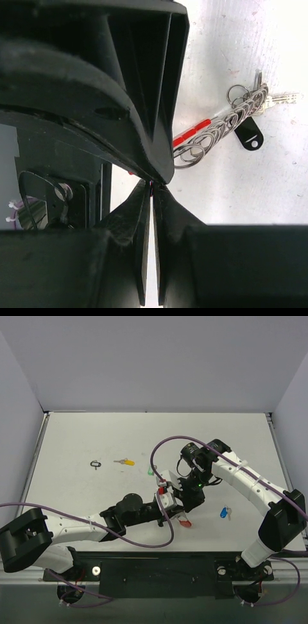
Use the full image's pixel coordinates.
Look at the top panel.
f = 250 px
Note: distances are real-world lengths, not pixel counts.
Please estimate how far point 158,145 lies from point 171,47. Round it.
About 0.04 metres
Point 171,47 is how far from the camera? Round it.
About 0.11 metres
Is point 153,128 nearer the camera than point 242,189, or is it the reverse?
Point 153,128
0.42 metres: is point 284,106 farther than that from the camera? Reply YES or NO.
NO
